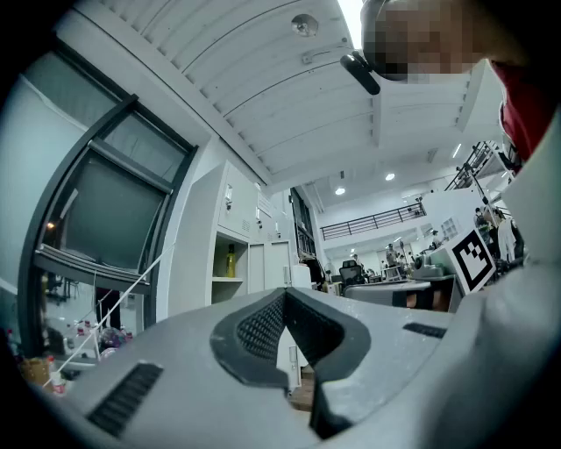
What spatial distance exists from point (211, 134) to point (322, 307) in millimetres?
1800

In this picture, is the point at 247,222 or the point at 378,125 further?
the point at 378,125

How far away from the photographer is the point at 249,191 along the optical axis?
935 millimetres

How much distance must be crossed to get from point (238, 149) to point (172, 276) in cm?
165.1

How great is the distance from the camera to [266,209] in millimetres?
1102

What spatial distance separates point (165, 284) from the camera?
64.5 cm

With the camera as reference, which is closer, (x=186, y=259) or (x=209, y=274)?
(x=209, y=274)

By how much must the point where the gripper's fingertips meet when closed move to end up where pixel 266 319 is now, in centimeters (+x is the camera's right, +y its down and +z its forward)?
(-1.8, 1.0, -3.4)

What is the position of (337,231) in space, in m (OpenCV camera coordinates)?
(1.959, 0.259, 4.491)

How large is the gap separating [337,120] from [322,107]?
0.290 metres

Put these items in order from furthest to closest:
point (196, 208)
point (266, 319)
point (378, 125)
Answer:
1. point (378, 125)
2. point (196, 208)
3. point (266, 319)

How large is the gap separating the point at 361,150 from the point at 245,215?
2015 mm

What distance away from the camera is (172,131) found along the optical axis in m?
1.050

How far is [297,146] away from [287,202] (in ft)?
4.631

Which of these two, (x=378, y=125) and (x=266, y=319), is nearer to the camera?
(x=266, y=319)

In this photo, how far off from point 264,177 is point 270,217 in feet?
4.059

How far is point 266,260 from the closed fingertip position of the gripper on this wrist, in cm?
65.7

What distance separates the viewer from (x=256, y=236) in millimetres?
889

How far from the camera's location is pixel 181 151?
125.6 cm

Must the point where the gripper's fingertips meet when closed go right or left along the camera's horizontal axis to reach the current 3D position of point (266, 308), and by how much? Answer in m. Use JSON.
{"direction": "left", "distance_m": 0.018}

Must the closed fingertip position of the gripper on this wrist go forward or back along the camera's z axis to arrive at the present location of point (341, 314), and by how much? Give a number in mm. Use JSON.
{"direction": "back", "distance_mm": 48}

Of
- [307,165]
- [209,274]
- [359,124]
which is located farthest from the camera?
[307,165]

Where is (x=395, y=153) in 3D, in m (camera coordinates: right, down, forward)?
(1.818, -1.133, 1.574)

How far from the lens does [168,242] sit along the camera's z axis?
2.647 feet

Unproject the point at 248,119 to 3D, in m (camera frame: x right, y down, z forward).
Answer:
(-0.424, -1.326, 1.401)

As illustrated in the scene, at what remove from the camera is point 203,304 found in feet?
1.435

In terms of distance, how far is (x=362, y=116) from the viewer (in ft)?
4.309
